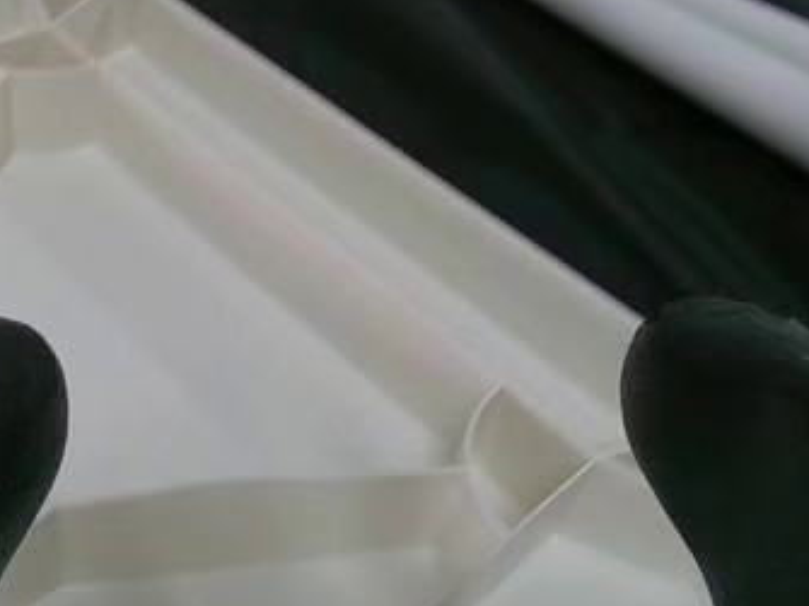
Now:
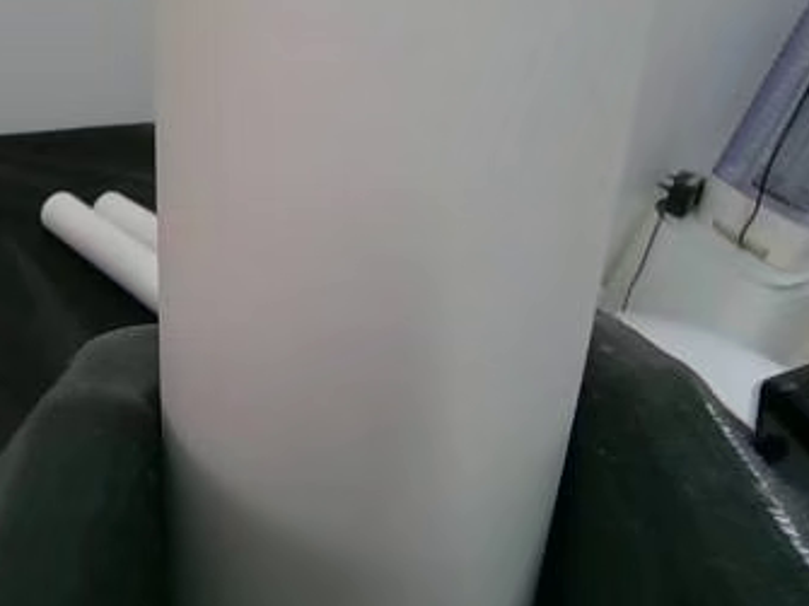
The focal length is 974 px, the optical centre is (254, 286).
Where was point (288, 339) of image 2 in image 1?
out of view
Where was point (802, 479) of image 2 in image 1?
out of view
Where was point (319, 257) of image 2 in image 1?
out of view
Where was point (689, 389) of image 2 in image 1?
on the gripper
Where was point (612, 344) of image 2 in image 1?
on the gripper
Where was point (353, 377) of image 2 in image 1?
out of view
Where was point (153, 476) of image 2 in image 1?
on the gripper
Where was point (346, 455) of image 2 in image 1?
out of view
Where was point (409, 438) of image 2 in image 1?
out of view
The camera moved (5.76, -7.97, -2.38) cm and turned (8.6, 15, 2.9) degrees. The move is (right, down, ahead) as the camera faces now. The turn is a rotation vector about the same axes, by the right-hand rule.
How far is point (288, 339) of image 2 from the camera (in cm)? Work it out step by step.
Same point in image 1: out of view, so can't triangulate
Depth: about 6.3 cm
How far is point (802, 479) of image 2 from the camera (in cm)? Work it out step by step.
Same point in image 1: out of view, so can't triangulate
Depth: about 12.6 cm
